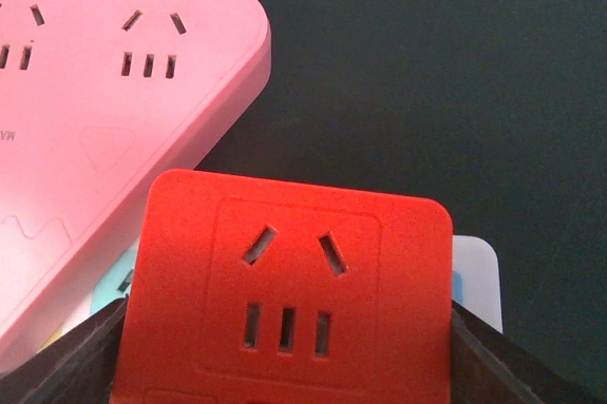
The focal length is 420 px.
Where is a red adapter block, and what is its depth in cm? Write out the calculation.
Location: (288, 304)
Edges: (131, 297), (449, 301)
Size in the image = sqrt((449 - 131)^2 + (301 - 297)^2) = 318 px
Actual size ≈ 6.2 cm
Distance from the camera = focal length * actual size / size in the image = 420 * 6.2 / 318 = 8.2 cm
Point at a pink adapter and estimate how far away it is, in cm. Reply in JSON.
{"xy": [77, 88], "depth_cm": 11.1}
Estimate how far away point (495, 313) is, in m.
0.126
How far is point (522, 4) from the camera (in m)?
0.187
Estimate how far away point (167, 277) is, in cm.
8.0
